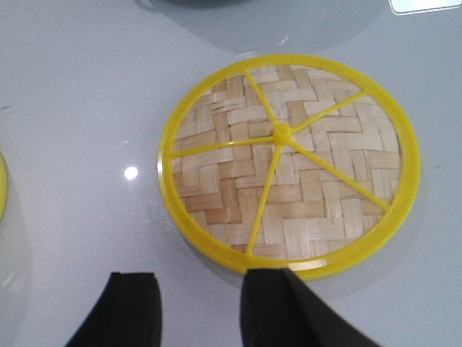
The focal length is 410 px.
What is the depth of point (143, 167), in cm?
39.3
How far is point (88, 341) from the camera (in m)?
0.076
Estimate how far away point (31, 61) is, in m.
0.474
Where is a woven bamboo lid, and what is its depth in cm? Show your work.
Location: (289, 162)
Edges: (158, 155), (418, 175)
Span in the image = sqrt((418 - 158)^2 + (175 - 155)^2) = 261 px
Actual span: about 21.6 cm
Distance from the camera = focal length * actual span / span in the image = 410 * 21.6 / 261 = 33.9 cm
